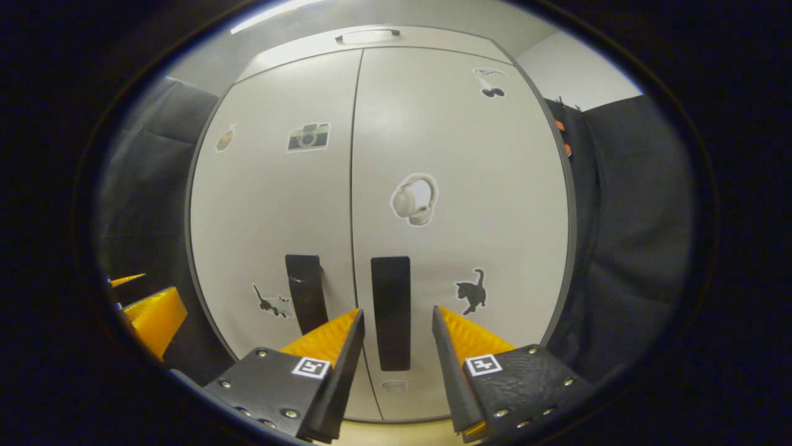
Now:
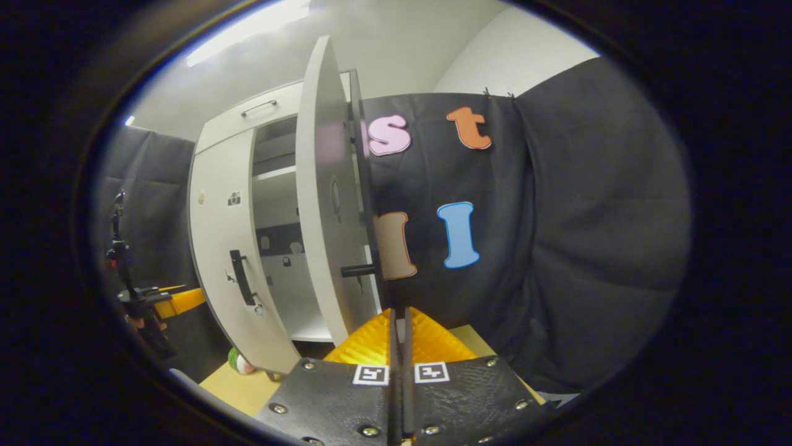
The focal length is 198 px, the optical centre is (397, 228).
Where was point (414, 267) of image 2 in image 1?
hidden
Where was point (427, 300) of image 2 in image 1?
hidden
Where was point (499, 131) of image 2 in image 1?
[574, 141]
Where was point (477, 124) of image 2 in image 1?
[560, 131]
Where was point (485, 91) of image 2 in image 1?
[559, 100]
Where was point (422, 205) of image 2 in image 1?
hidden
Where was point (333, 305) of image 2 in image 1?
moved
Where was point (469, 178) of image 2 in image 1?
hidden
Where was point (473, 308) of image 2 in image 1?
hidden
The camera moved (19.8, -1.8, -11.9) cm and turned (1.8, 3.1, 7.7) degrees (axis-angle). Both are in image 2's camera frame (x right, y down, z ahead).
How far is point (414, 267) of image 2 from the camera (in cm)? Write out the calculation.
Match in image 1: hidden, so can't triangulate
Depth by eye ≈ 61.1 cm
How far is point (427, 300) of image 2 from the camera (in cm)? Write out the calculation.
Match in image 1: hidden, so can't triangulate
Depth by eye ≈ 62.0 cm
